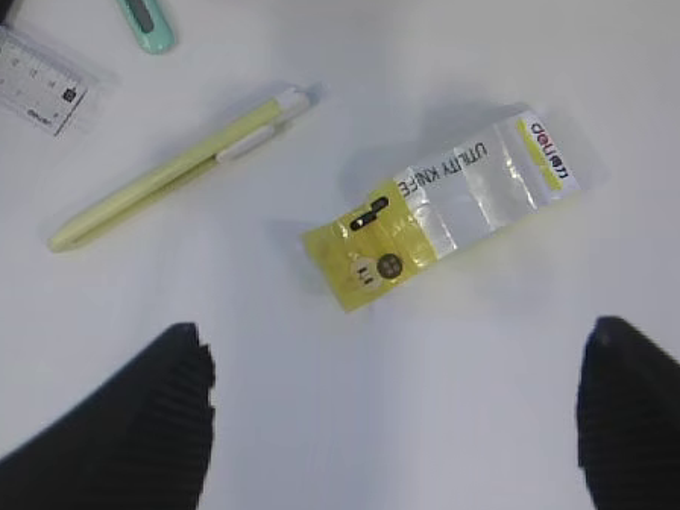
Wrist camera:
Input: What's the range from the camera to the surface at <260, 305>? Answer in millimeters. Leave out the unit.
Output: 333
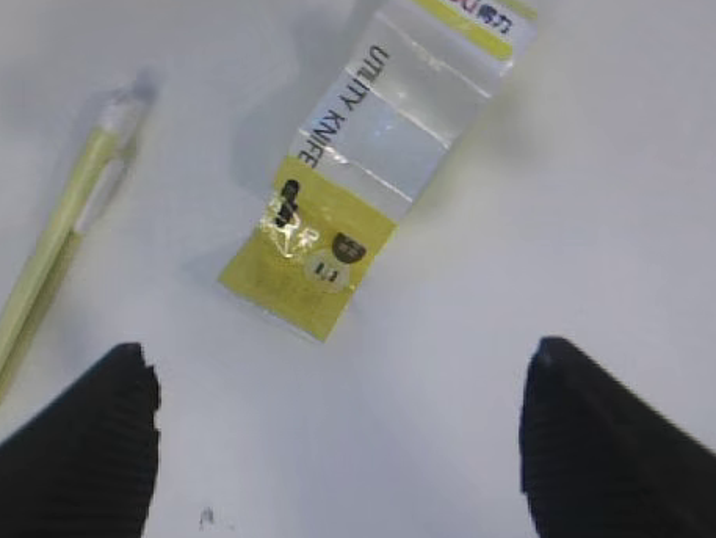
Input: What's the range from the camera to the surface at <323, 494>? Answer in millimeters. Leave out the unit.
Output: 268
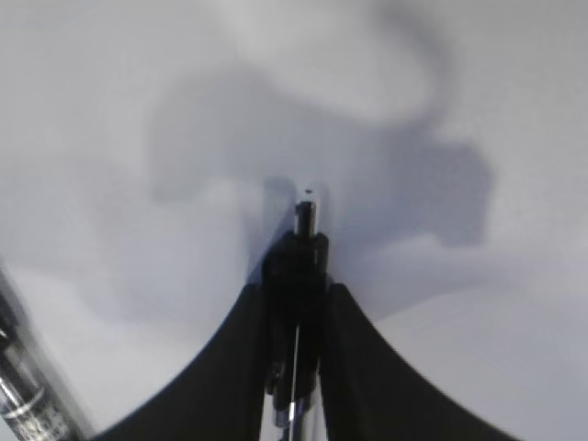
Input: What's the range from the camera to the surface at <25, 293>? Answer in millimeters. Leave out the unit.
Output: 118
